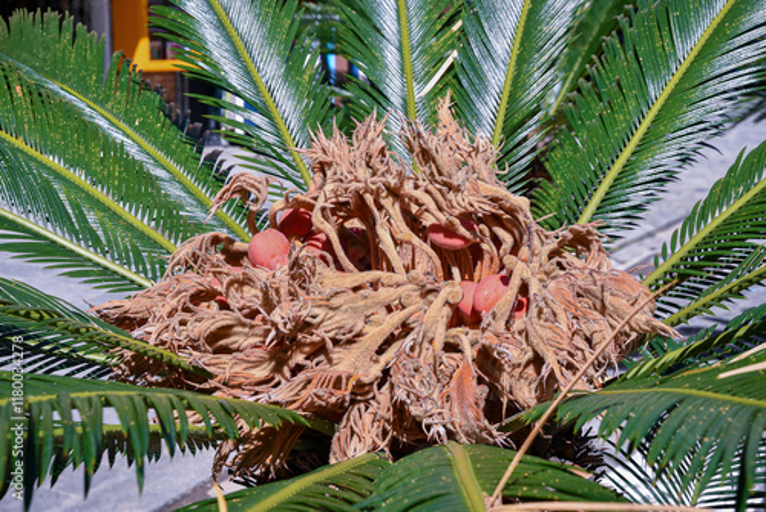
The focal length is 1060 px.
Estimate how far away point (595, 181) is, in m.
0.909
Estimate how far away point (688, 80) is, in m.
0.877
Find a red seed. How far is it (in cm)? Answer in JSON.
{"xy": [449, 235], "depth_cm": 68.5}
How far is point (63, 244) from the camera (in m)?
0.822
